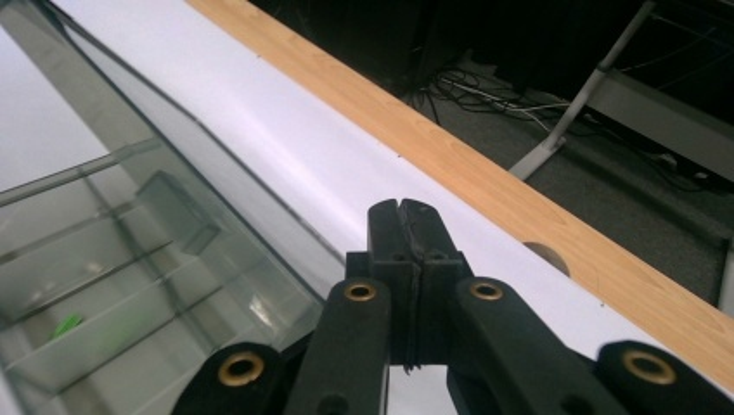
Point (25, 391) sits 6.2 inches from the camera.
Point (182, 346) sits 8.1 inches from the camera.
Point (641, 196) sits 59.4 inches from the camera.
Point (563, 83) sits 70.9 inches from the camera.
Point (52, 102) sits 12.1 inches from the camera.
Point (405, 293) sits 3.1 inches from the camera.
